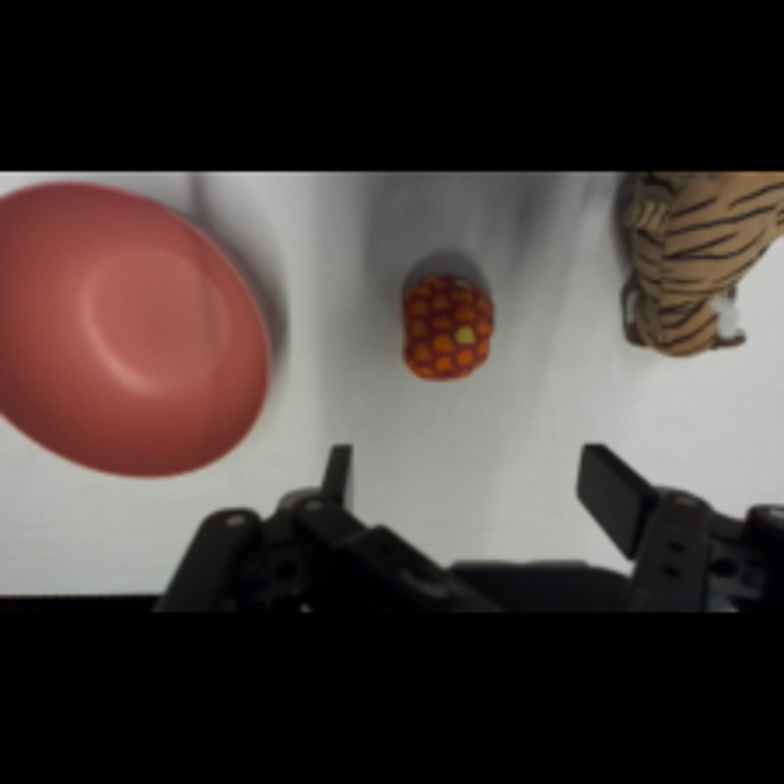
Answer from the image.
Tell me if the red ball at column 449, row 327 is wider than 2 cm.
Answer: Yep
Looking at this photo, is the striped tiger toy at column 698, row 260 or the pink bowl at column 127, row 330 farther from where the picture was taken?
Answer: The pink bowl.
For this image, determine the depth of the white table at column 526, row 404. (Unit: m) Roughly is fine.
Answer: The camera is 0.32 m from the white table at column 526, row 404.
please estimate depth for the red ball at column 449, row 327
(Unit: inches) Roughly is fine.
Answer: The red ball at column 449, row 327 sits about 10 in away.
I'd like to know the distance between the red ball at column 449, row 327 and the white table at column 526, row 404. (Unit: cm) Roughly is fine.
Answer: Estimated: 11 cm.
